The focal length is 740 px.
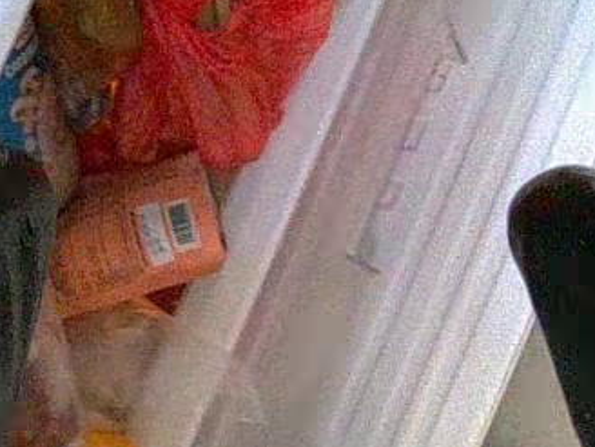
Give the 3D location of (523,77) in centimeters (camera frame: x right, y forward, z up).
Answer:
(17.4, 58.3, 11.4)

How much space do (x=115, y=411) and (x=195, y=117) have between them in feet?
0.46

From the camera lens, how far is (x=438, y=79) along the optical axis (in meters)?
0.52

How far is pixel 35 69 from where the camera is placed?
0.27 m

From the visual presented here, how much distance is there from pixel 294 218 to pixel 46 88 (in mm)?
134

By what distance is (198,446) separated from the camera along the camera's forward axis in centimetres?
38.3

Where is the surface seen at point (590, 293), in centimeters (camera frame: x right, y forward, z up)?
(3.3, 8.7, -0.8)

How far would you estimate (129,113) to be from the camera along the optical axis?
30.3cm

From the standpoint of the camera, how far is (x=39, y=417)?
0.963 feet

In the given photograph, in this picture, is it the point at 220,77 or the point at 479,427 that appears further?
the point at 479,427

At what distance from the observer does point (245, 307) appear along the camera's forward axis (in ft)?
1.13

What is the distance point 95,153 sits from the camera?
31.5 cm

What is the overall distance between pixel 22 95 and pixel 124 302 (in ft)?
0.34

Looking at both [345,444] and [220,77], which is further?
[345,444]

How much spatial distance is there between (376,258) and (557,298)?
18.28 inches

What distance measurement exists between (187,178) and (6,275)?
238mm

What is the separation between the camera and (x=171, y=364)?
345 mm

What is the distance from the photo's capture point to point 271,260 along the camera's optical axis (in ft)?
1.15

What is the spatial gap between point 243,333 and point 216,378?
0.03 meters

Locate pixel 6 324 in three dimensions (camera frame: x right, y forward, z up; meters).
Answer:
(-0.032, 0.081, -0.011)
